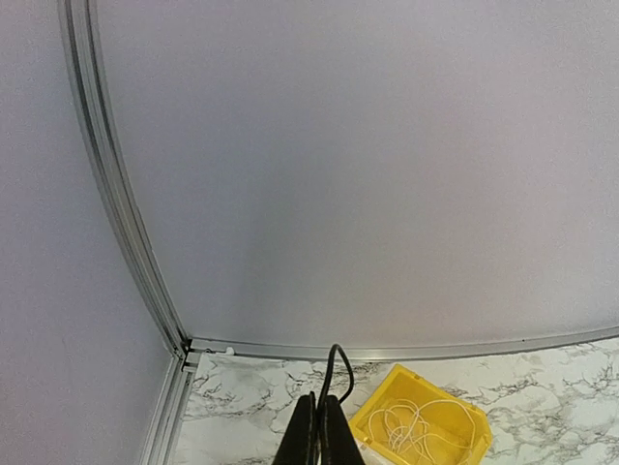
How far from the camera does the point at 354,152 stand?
1.062ft

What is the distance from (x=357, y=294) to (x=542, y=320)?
1.179 feet

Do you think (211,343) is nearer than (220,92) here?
No

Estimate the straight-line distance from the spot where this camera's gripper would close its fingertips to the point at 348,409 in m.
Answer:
0.394

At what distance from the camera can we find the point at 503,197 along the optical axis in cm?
34.2

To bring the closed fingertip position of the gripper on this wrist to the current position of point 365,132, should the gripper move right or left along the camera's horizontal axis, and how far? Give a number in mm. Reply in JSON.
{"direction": "right", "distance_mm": 48}

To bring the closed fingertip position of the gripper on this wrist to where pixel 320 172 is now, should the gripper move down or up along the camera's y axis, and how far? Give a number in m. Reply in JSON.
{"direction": "up", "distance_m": 0.122}

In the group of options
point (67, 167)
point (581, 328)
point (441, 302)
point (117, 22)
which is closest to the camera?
point (117, 22)

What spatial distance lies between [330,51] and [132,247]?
0.343 m

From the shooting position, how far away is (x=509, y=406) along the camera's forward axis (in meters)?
0.411

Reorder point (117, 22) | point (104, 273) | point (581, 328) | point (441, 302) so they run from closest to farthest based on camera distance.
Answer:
point (117, 22), point (104, 273), point (441, 302), point (581, 328)

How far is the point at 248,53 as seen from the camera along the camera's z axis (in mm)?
266

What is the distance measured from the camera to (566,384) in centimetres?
42.4

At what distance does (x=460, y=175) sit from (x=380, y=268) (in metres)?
0.157

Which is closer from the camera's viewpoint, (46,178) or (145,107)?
(46,178)

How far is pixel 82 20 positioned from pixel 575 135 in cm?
55.9

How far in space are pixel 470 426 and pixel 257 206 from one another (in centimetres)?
39.6

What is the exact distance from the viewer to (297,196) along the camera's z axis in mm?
358

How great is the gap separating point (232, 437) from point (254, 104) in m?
0.426

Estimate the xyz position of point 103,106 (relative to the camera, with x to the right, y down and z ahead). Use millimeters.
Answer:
(-236, -147, 289)

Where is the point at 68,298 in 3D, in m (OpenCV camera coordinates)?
(-0.269, 0.065, 0.281)

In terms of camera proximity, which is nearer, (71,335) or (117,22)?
(117,22)

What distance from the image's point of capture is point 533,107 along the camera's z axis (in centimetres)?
27.4

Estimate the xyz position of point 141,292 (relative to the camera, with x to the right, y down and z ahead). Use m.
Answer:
(-0.261, 0.080, 0.439)

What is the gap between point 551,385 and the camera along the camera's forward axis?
1.407 ft

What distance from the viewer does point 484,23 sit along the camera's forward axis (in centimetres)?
23.1

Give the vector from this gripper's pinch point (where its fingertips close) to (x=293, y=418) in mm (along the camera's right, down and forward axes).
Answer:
(-7, -6, -16)
